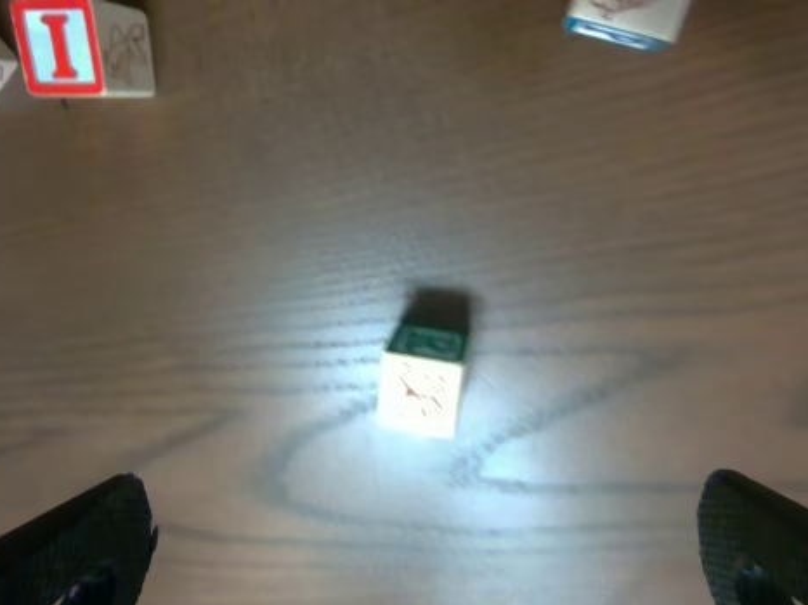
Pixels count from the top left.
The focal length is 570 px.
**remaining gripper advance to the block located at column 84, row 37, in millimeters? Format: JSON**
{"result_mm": 129}

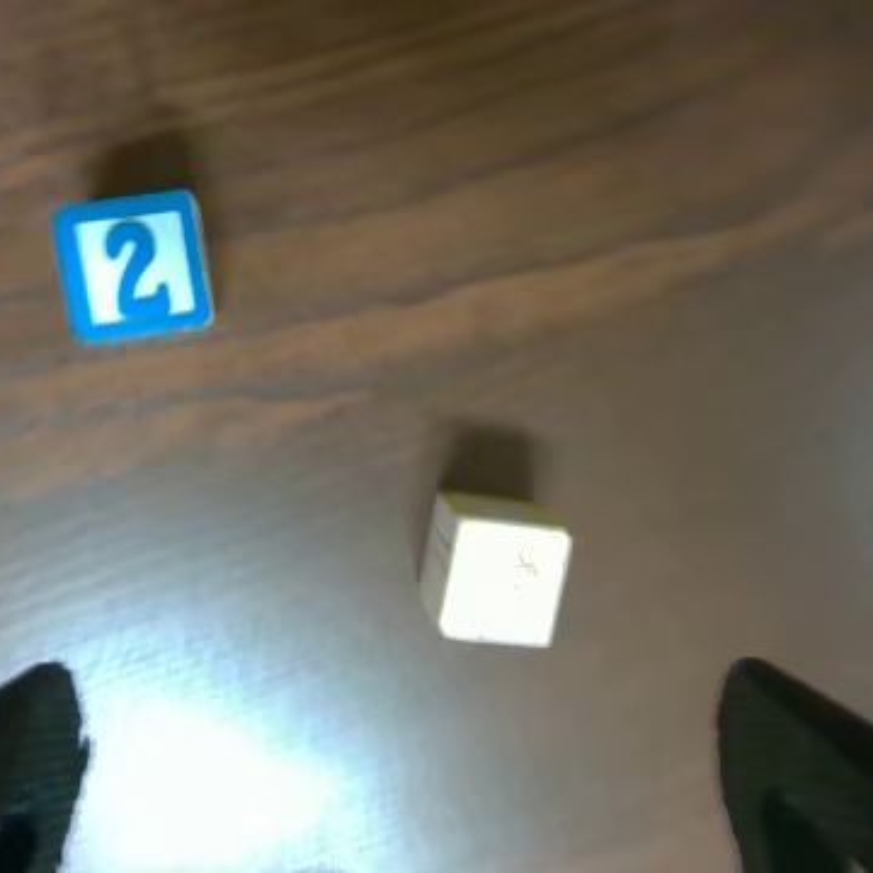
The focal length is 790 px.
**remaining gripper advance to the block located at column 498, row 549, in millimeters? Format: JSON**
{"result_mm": 96}

